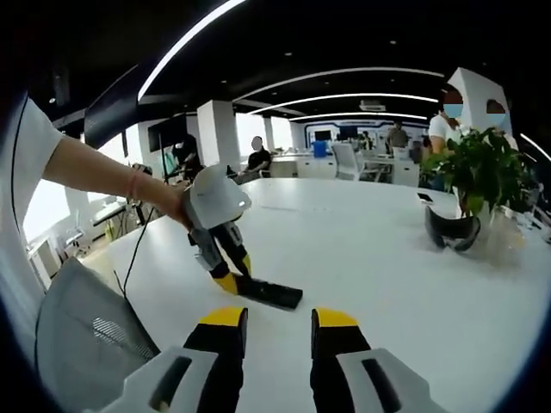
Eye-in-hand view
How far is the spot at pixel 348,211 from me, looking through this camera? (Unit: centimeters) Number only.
58.9

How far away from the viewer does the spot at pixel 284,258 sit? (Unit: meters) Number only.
0.382

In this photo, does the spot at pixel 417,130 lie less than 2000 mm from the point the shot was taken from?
no

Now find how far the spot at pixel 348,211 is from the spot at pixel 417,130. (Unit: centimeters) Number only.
583.1

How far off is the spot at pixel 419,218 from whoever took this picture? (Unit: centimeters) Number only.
46.8

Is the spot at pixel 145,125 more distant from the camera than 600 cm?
no

